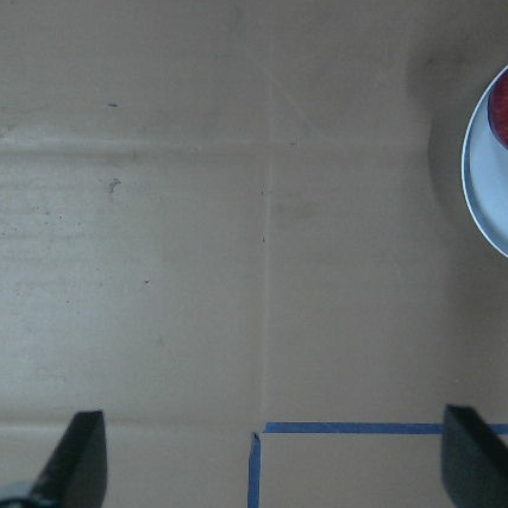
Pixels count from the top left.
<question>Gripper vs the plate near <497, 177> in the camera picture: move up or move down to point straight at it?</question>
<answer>up</answer>
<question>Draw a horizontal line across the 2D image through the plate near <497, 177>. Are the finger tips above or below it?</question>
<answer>below</answer>
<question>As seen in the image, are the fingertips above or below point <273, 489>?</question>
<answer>above</answer>
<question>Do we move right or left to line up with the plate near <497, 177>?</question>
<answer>right</answer>
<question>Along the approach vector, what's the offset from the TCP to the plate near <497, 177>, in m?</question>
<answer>0.261 m</answer>
